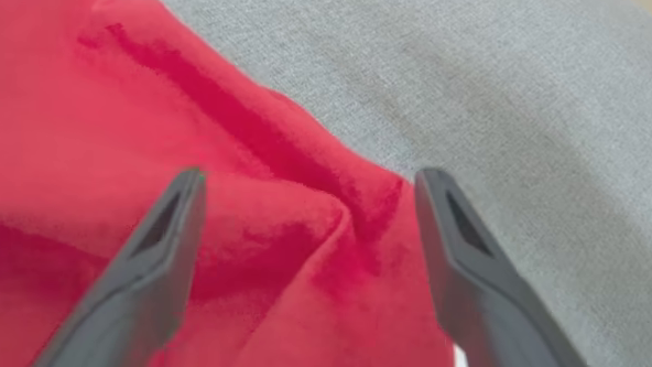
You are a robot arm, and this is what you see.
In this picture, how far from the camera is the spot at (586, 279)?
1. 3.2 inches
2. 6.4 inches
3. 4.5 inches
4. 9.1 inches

4. 9.1 inches

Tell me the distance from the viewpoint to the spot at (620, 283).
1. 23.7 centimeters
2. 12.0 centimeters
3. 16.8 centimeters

1. 23.7 centimeters

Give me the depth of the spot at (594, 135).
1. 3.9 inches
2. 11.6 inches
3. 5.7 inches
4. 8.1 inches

2. 11.6 inches

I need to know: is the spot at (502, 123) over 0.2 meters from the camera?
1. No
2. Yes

2. Yes

